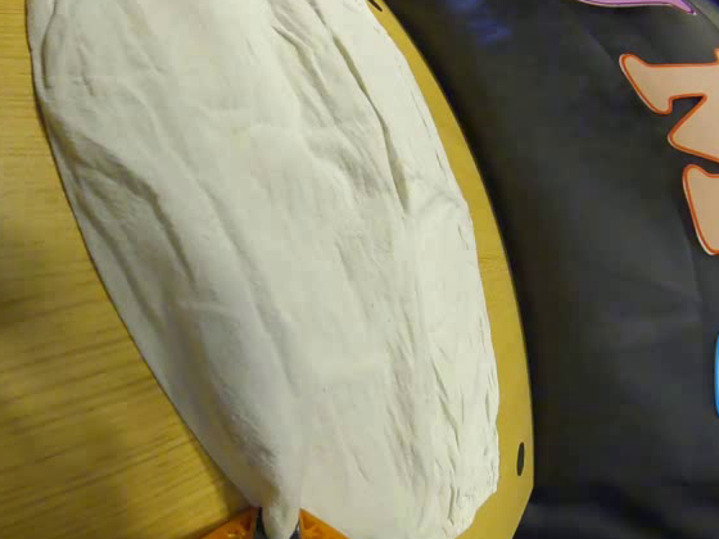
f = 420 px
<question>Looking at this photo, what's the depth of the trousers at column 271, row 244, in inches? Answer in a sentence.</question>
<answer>The trousers at column 271, row 244 is at a depth of 6.4in.</answer>
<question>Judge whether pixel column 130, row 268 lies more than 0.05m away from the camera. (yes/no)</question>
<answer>Yes.</answer>
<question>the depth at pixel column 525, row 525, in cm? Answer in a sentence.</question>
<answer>In camera coordinates, pixel column 525, row 525 has a depth of 65.3cm.</answer>
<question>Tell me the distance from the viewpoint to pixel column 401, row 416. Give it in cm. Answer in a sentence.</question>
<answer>From where the picture was taken, pixel column 401, row 416 is about 20.7cm away.</answer>
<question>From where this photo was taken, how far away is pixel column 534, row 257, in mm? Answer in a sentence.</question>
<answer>Relative to the camera, pixel column 534, row 257 sits at a depth of 689mm.</answer>
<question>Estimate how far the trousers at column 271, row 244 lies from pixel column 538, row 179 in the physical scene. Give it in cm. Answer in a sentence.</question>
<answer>A string stretched from pixel column 538, row 179 to the trousers at column 271, row 244 would measure 65.7cm.</answer>
